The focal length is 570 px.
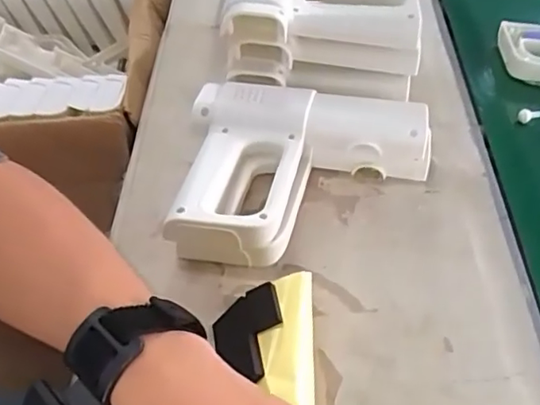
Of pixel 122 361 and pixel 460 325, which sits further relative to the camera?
pixel 460 325

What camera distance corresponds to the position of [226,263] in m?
0.467

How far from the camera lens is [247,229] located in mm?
427

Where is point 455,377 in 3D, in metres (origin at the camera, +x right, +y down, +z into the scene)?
(0.133, 0.125, 0.397)

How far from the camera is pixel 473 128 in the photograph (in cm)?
56.6

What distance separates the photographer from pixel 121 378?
0.824 feet

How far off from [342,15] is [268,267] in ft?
0.772

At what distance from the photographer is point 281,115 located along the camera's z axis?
19.83 inches

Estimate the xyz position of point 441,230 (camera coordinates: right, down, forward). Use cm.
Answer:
(15.0, 2.4, 48.5)

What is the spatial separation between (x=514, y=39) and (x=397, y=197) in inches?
11.75

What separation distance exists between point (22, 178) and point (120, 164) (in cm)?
21.9

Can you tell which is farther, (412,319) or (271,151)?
(271,151)

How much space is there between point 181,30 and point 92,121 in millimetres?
186

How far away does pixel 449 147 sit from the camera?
54.9 cm

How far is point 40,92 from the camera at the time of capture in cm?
62.6

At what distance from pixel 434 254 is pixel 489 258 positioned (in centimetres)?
4.4

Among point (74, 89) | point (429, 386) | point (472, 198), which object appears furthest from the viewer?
point (74, 89)

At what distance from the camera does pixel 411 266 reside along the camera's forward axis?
0.463m

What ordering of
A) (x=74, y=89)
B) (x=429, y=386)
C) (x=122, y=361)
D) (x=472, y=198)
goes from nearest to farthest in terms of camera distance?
1. (x=122, y=361)
2. (x=429, y=386)
3. (x=472, y=198)
4. (x=74, y=89)

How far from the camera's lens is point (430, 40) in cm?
62.7

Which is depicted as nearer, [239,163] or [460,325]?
[460,325]

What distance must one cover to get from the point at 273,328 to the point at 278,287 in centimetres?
3.0

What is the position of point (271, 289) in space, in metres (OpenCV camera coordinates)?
(0.001, 0.060, 0.397)
